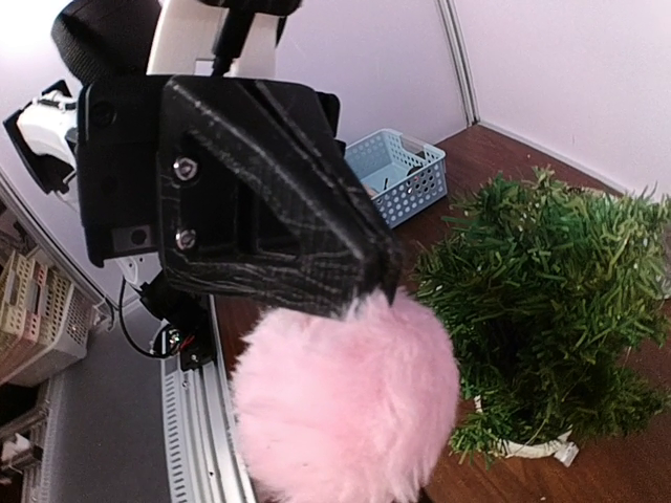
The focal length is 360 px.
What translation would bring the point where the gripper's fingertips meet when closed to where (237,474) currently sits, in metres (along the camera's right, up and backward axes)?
(-0.130, -0.225, -0.277)

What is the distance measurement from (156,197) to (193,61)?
4.9 cm

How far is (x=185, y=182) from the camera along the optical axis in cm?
9.1

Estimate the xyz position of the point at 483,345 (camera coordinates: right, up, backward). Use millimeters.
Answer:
(75, -50, -172)

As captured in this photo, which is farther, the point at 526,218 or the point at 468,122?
the point at 468,122

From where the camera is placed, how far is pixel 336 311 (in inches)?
2.58

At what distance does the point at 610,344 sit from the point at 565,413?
0.040 meters

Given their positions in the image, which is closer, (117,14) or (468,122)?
(117,14)

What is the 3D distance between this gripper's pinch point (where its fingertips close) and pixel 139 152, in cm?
10.7

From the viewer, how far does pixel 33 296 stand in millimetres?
566

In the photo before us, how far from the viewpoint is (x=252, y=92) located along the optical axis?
3.63 inches

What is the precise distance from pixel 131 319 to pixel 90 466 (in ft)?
1.129

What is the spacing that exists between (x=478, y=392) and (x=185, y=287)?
0.150 meters

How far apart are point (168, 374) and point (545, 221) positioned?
59.0cm

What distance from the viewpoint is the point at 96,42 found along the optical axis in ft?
0.391

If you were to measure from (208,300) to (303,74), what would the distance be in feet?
1.563

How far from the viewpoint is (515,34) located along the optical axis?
540mm

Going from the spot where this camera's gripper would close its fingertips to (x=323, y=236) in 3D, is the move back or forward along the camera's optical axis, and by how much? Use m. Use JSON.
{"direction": "back", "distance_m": 0.029}

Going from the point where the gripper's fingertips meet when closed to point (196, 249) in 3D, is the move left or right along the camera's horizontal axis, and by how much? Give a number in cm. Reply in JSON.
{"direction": "left", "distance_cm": 4.4}

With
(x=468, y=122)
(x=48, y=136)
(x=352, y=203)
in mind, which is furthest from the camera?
(x=468, y=122)

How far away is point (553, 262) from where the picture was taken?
0.156 m

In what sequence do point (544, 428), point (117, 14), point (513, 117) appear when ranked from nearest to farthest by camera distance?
point (117, 14) → point (544, 428) → point (513, 117)

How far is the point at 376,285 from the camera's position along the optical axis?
0.061 meters

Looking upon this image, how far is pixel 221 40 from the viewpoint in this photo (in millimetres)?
102

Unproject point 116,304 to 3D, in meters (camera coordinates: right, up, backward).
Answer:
(-0.541, -0.133, -0.738)

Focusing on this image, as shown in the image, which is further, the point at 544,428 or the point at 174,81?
the point at 544,428

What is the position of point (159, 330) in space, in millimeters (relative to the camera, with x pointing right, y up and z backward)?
(-354, -159, -625)
